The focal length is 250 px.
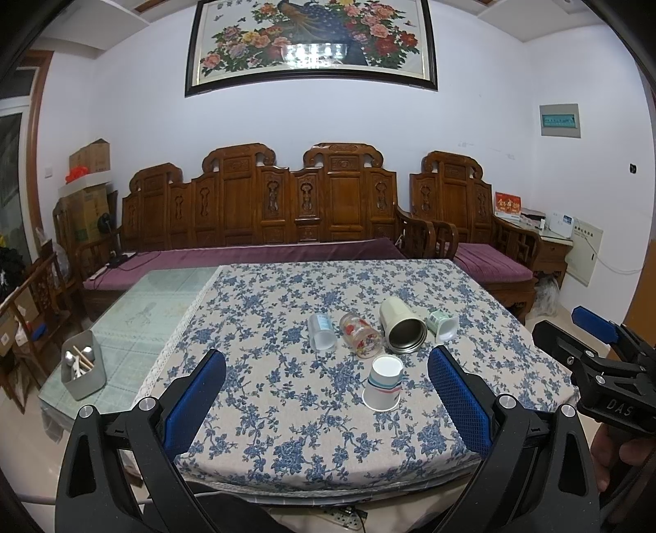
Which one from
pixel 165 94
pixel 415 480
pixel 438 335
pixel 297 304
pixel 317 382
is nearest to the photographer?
pixel 415 480

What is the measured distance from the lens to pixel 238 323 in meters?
0.625

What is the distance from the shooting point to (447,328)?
54.7cm

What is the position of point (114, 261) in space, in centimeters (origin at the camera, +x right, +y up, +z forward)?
(-150.8, 12.3, 131.1)

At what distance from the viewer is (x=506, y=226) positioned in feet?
4.626

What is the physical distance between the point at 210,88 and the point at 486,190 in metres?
2.162

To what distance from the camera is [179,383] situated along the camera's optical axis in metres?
0.079

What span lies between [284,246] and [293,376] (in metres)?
1.150

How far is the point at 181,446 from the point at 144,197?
6.775 feet

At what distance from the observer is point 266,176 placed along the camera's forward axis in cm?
151.9

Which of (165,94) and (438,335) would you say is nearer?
(438,335)

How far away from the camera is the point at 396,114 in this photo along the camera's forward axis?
4.627 feet

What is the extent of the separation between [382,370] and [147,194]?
1.978 m

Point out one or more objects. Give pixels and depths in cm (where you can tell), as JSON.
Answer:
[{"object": "table", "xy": [263, 431], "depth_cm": 35.2}, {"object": "clear plastic cup", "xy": [321, 331]}, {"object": "grey utensil box", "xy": [83, 371]}, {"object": "cream steel tumbler", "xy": [401, 326], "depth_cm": 53.9}, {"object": "white paper cup", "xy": [383, 388], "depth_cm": 37.0}, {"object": "small green-and-white cup", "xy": [443, 325], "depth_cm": 54.1}]

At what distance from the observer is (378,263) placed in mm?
988

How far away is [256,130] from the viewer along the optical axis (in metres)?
1.425

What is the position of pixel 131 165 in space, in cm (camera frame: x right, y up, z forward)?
(-157.1, 91.1, 140.9)

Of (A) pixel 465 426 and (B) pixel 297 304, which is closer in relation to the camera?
(A) pixel 465 426
